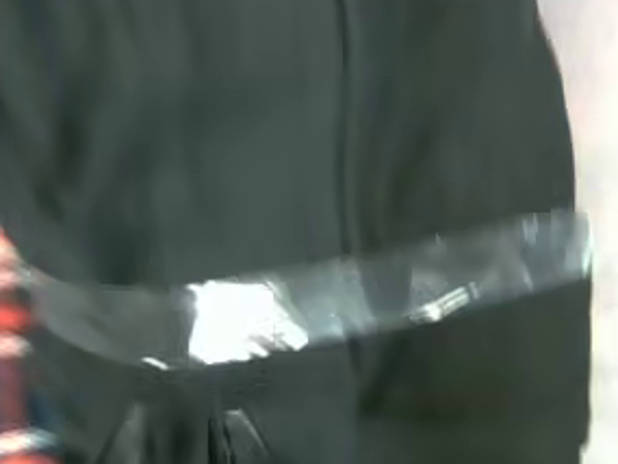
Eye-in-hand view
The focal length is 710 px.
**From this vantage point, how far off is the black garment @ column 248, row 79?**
The black garment @ column 248, row 79 sits about 5.7 in away.

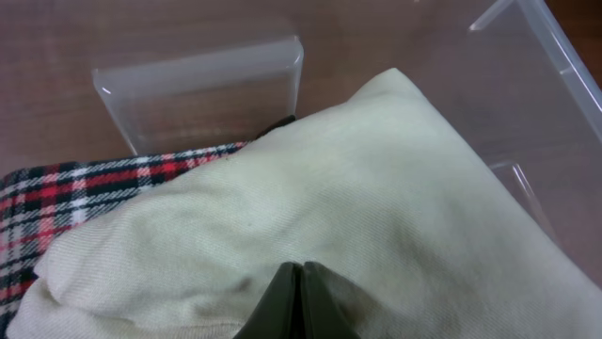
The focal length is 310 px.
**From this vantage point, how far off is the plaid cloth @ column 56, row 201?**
The plaid cloth @ column 56, row 201 sits about 5.4 in away.

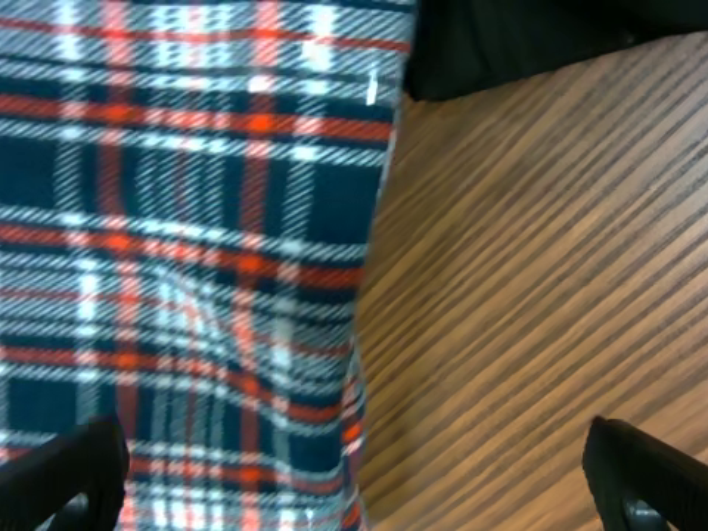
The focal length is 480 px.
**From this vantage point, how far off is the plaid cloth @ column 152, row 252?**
The plaid cloth @ column 152, row 252 sits about 5.2 in away.

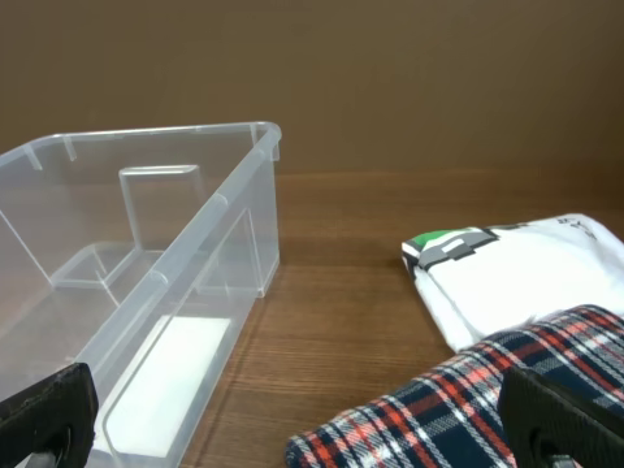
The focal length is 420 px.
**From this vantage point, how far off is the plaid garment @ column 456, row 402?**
The plaid garment @ column 456, row 402 sits about 8.2 in away.

